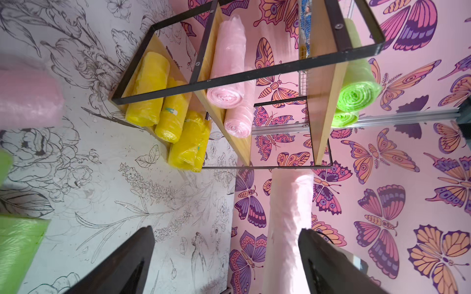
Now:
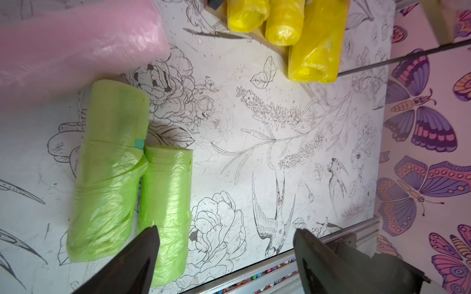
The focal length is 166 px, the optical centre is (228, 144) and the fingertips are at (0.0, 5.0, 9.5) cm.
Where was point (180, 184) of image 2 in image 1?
[17, 262]
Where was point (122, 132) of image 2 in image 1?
out of view
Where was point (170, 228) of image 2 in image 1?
out of view
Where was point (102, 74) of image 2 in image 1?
out of view
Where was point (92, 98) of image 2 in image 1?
out of view
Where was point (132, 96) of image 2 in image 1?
out of view
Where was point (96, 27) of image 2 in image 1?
out of view
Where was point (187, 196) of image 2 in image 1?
[19, 280]
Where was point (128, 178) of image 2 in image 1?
out of view
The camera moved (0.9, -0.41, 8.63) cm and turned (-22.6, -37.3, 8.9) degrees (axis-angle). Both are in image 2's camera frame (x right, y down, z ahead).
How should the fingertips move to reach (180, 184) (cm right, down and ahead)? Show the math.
In image 1: (17, 262)
Lens distortion: small, but non-square pixels can throw off triangulation
Depth by eye ~ 17.1 cm
Right of the camera ~ -4.9 cm
Down from the camera ~ 3.9 cm
Offset = (right, down, depth) - fingertips = (-4.9, 3.9, 17.1) - (0.0, 5.0, 9.5) = (-4.9, -1.1, 7.6) cm
Between the fingers? no
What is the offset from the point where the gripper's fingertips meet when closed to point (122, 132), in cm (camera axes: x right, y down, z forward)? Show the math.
In image 1: out of view, so can't triangulate
Depth by eye ~ 14.3 cm
Right of the camera = (x - centre x) * depth / focal length = (122 - 228) * 14.3 / 166 = -9.1 cm
Down from the camera = (y - centre y) * depth / focal length = (132 - 144) * 14.3 / 166 = -1.0 cm
Offset = (right, down, depth) - fingertips = (-9.1, -1.0, 14.3) - (0.0, 5.0, 9.5) = (-9.1, -6.0, 4.8) cm
Between the fingers? no
